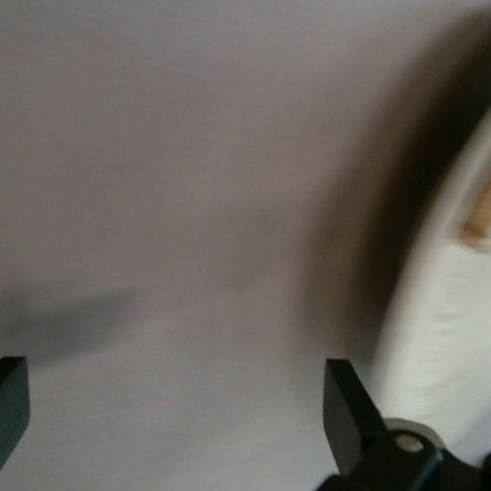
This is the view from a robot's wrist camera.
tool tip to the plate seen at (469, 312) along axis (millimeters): 149
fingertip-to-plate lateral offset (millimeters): right: 175
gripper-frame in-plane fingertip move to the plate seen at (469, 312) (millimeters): right: 175, down: 23
